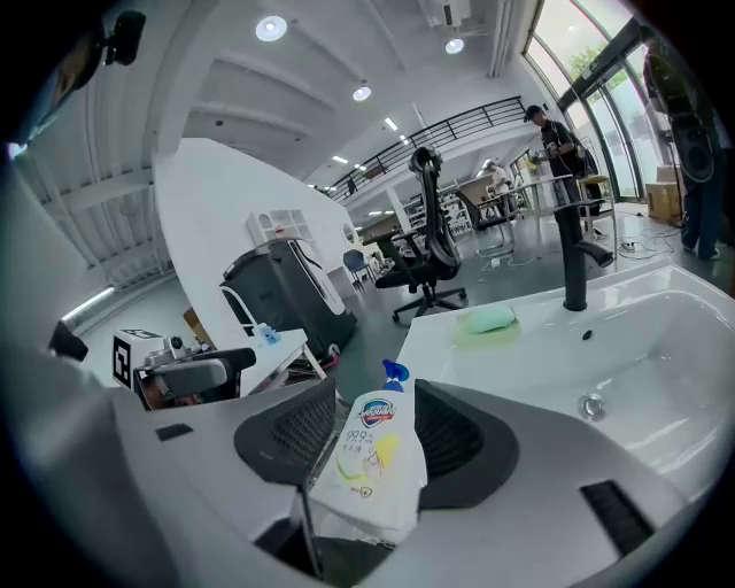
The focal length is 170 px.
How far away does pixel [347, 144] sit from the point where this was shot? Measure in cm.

The camera is 470 centimeters from pixel [347, 144].

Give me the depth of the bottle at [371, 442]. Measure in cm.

15 centimeters.

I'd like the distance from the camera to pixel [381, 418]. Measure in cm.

17 centimeters from the camera.

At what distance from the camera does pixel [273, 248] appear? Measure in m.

1.13 meters or so.

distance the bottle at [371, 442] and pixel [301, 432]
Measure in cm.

Roughly 11 centimeters in a straight line.

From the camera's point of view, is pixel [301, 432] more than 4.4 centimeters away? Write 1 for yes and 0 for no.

1

